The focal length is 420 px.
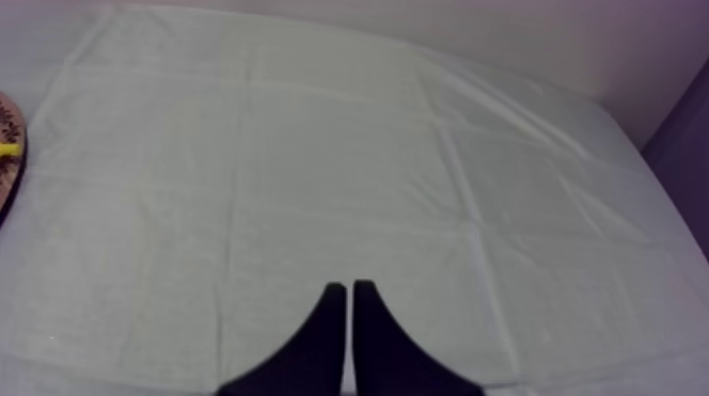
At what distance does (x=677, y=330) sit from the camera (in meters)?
0.343

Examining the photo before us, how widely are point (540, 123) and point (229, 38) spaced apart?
461 millimetres

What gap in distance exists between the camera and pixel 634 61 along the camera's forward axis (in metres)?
0.643

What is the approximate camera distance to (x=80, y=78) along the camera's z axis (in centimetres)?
39.5

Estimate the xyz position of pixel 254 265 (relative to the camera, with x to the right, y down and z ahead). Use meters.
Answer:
(-0.074, 0.049, 0.298)

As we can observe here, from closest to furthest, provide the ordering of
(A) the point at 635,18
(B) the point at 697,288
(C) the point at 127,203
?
(C) the point at 127,203
(B) the point at 697,288
(A) the point at 635,18

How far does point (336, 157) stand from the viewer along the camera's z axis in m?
0.403

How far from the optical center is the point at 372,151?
1.382ft

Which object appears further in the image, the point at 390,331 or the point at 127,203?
the point at 127,203

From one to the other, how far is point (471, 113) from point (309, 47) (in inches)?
9.30

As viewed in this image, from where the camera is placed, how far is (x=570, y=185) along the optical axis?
47.6 centimetres

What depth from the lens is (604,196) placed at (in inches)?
18.98

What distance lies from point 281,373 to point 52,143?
395 mm

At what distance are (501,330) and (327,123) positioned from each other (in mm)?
270

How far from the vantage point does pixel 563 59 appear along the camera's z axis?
646mm

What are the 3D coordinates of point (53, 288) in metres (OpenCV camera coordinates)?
(-0.218, 0.065, 0.238)

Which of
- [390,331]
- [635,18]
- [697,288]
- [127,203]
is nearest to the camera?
[390,331]

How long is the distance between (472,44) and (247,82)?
14.94 inches

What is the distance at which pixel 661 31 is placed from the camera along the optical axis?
1.948 feet

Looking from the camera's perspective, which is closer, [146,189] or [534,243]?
[146,189]

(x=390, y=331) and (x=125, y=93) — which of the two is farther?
(x=125, y=93)

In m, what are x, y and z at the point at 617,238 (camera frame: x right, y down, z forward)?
(0.317, 0.049, 0.428)

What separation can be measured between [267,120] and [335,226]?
0.485 feet
